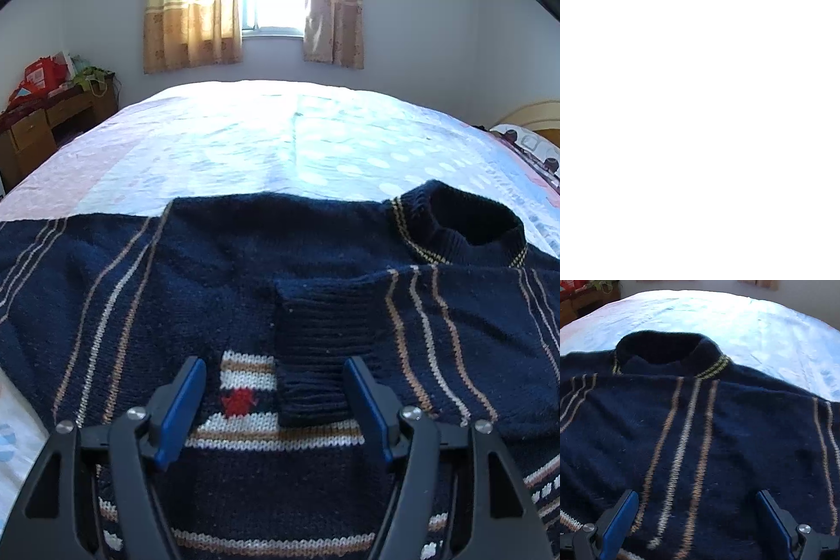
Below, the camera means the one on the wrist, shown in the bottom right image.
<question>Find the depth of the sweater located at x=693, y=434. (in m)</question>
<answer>0.14 meters</answer>
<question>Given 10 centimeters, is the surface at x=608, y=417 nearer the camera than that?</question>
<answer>no</answer>
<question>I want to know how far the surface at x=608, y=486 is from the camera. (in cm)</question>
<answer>10 centimeters</answer>
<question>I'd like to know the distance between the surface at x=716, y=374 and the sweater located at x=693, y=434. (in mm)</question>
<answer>82 millimeters</answer>
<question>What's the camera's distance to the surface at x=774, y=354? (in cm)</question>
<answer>27 centimeters</answer>
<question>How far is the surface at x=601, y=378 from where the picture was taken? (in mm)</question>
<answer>186 millimeters</answer>
